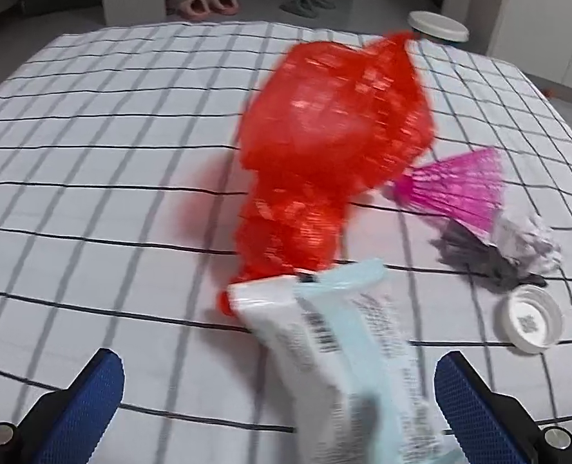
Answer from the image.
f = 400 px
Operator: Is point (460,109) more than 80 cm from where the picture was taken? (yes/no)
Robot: no
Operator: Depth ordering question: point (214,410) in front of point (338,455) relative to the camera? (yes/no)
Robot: no
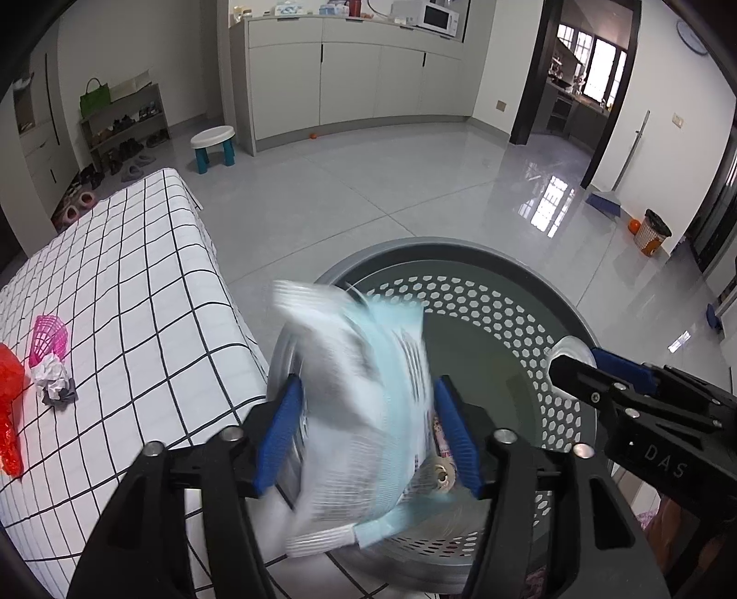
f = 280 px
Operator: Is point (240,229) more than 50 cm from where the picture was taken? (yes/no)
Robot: yes
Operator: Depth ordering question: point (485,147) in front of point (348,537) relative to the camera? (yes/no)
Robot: no
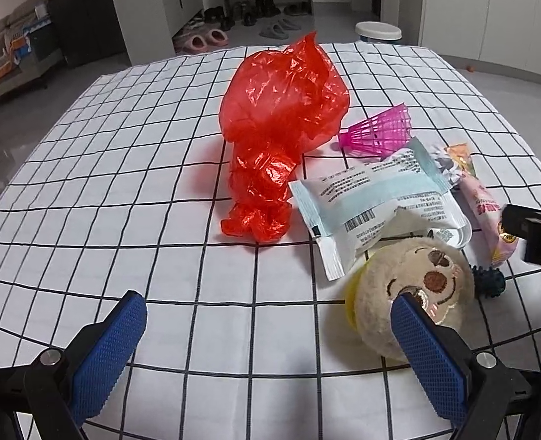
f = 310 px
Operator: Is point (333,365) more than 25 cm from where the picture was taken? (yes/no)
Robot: no
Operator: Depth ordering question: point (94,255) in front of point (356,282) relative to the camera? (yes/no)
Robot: no
